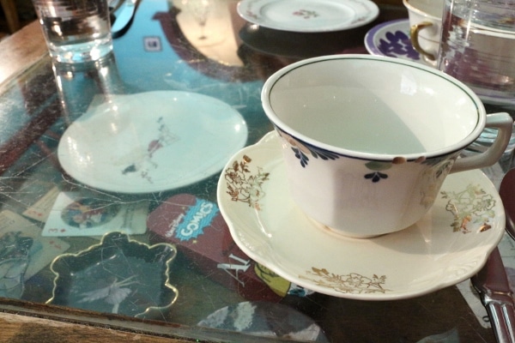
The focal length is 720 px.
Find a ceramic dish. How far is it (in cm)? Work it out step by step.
Position in the image: (359, 258)
Endpoints: (222, 214), (490, 250)
Size in pixels = √((490 − 222)² + (250 − 214)²) = 270 px
True size ≈ 13.8 cm
Distance = focal length × true size / size in pixels = 720 × 13.8 / 270 = 36.8 cm
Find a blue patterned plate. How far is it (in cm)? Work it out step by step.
Position in the image: (391, 40)
Endpoints: (366, 33), (421, 58)
Size in pixels = √((421 − 366)² + (58 − 33)²) = 60 px
True size ≈ 5.0 cm
Distance = focal length × true size / size in pixels = 720 × 5.0 / 60 = 60.0 cm
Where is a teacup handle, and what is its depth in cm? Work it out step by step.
Position in the image: (491, 150)
Endpoints: (456, 171), (511, 117)
Size in pixels = √((511 − 456)² + (171 − 117)²) = 77 px
True size ≈ 3.9 cm
Distance = focal length × true size / size in pixels = 720 × 3.9 / 77 = 36.5 cm
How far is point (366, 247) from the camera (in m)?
0.365
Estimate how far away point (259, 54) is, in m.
0.604
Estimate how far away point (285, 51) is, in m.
0.612
